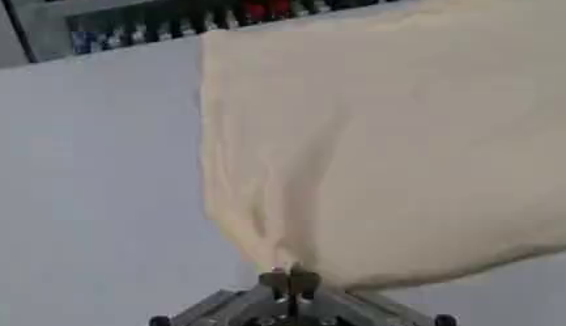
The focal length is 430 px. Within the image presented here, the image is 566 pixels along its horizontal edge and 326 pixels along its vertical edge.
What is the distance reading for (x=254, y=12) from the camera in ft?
4.428

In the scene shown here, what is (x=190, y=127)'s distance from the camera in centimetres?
38.3

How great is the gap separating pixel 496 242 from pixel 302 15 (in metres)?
1.243

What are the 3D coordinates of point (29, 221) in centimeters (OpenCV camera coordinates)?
(-17.9, 4.1, 29.3)

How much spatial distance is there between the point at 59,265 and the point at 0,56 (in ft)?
6.407

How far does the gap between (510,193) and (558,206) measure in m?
0.027

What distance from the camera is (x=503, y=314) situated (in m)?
0.209

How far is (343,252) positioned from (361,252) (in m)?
0.011

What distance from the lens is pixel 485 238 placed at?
25.4cm

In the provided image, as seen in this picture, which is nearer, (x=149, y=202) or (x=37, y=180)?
(x=149, y=202)

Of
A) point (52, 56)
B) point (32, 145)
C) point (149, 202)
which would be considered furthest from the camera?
point (52, 56)

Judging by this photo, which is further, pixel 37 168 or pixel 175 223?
pixel 37 168

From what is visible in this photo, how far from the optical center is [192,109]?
0.411m

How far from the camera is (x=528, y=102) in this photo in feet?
1.198

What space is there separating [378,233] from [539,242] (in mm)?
88

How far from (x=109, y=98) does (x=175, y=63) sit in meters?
0.096

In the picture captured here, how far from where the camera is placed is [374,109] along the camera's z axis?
37.8 cm

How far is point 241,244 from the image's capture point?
26.1 cm

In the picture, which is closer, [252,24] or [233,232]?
[233,232]

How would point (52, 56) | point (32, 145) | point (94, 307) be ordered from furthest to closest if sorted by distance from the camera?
point (52, 56), point (32, 145), point (94, 307)

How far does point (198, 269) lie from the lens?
0.246 metres

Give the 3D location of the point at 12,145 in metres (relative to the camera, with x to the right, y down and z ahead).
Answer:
(-0.250, -0.016, 0.386)

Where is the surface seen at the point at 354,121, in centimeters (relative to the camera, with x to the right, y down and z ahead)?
(5.9, -3.5, 36.4)
